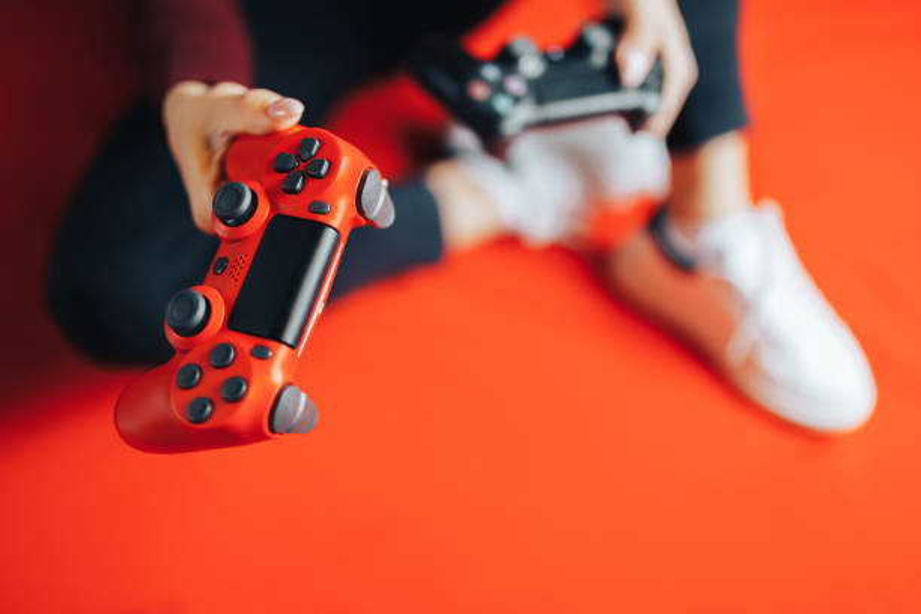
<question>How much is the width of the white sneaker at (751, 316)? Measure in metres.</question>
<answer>about 0.100 metres</answer>
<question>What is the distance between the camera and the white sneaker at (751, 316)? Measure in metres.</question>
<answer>about 0.727 metres</answer>
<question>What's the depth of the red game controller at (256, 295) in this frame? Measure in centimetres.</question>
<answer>about 46.7 centimetres</answer>
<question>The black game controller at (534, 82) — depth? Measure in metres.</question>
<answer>about 0.587 metres</answer>
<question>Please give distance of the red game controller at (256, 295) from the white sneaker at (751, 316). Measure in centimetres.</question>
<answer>about 40.6 centimetres</answer>
